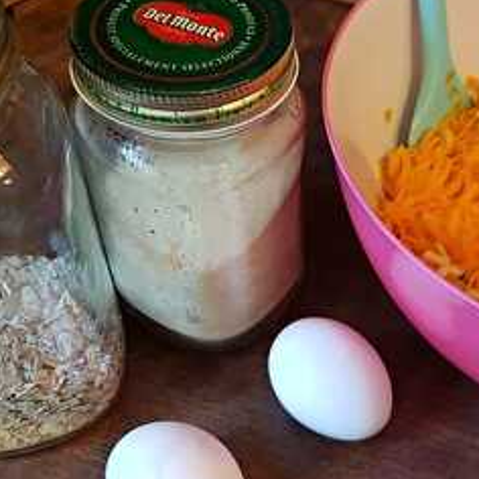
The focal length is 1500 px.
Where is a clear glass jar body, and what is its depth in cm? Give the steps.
Position in the image: (199, 220)
Edge pixels: (80, 98), (275, 321)
Size in pixels = sqrt((275 - 80)**2 + (321 - 98)**2) = 296 px
Real size ~ 11.8 cm
Distance from the camera = focal length * real size / size in pixels = 1500 * 11.8 / 296 = 59.8 cm
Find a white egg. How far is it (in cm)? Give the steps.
Position in the image: (329, 380)
Edge pixels: (281, 333), (382, 429)
Size in pixels = sqrt((382 - 281)**2 + (429 - 333)**2) = 139 px
Real size ~ 5.5 cm
Distance from the camera = focal length * real size / size in pixels = 1500 * 5.5 / 139 = 59.4 cm
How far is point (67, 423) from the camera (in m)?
0.60
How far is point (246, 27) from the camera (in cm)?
57.9
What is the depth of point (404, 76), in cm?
67.2
